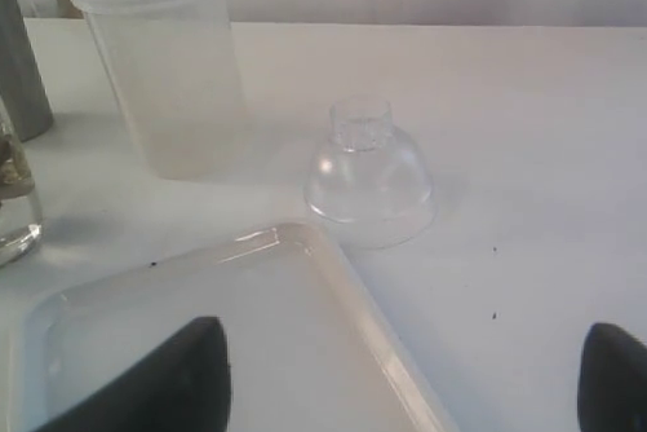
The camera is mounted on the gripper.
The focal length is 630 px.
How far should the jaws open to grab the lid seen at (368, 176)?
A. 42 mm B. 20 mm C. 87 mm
C
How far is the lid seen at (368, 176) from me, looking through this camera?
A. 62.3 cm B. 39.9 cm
B
